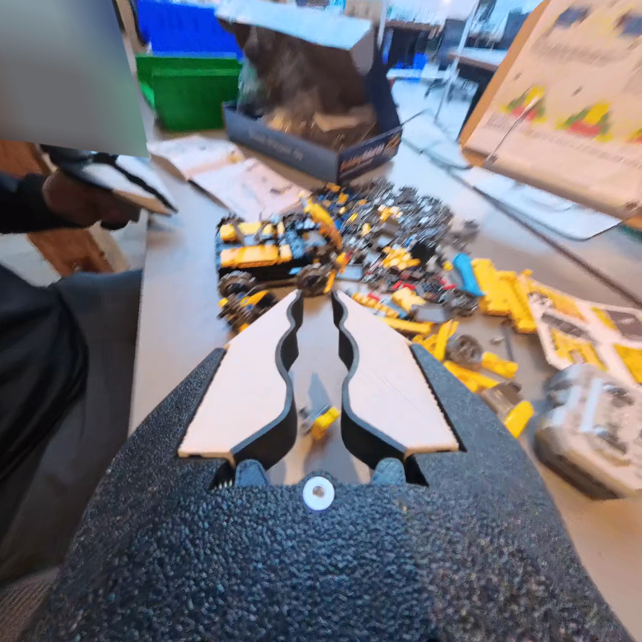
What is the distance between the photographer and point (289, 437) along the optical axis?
2.87 inches

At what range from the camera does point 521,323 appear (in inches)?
11.41

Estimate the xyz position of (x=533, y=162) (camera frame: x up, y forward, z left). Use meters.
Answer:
(0.248, 0.419, -0.331)

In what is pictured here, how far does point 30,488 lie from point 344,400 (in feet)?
1.15

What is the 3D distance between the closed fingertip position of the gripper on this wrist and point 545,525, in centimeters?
12.2

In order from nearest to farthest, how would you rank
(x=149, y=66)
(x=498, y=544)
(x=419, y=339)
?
(x=498, y=544)
(x=419, y=339)
(x=149, y=66)

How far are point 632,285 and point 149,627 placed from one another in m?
0.58

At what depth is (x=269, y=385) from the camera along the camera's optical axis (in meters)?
0.08

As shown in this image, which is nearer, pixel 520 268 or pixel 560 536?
pixel 560 536

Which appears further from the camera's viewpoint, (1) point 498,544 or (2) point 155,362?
(2) point 155,362

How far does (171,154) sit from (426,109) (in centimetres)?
463.8

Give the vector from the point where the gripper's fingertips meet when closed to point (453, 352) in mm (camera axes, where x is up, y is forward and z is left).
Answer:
(-44, 104, -126)

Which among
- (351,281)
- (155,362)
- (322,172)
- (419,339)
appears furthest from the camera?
(322,172)

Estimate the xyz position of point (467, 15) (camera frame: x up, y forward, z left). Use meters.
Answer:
(2.868, 2.527, -1.375)

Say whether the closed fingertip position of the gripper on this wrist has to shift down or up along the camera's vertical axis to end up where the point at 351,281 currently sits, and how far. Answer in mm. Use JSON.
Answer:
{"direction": "up", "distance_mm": 35}

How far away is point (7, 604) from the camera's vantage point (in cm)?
17.1

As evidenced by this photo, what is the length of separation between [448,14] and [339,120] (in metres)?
3.39

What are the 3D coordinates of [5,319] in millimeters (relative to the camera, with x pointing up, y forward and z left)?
(1, 270, 316)

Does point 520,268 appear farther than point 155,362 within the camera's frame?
Yes

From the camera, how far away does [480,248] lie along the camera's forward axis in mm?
407

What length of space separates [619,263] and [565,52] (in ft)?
1.04

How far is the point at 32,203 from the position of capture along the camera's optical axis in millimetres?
373

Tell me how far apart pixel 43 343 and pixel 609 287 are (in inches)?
27.95

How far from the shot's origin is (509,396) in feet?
0.78

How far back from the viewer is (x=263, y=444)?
0.218 ft

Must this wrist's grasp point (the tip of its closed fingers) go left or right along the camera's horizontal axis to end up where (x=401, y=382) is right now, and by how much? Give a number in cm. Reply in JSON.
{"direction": "right", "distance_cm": 2.5}

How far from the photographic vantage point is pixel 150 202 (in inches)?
13.41
